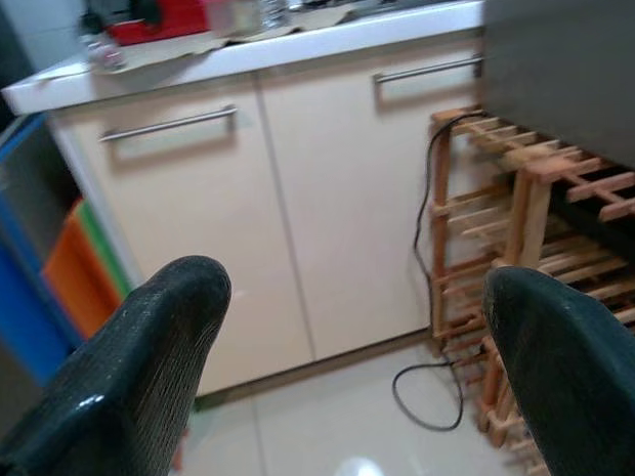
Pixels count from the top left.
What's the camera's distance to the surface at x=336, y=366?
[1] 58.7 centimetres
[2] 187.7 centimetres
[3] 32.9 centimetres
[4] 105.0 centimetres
4
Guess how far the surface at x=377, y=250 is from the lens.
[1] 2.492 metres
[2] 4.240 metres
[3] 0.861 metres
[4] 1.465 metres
3
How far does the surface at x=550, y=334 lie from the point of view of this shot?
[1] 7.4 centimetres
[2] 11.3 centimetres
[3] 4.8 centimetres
1
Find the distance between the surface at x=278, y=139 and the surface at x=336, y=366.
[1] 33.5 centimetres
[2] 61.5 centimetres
2
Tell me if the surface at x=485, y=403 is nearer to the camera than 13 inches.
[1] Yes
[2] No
2
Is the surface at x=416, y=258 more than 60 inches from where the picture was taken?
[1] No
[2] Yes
1
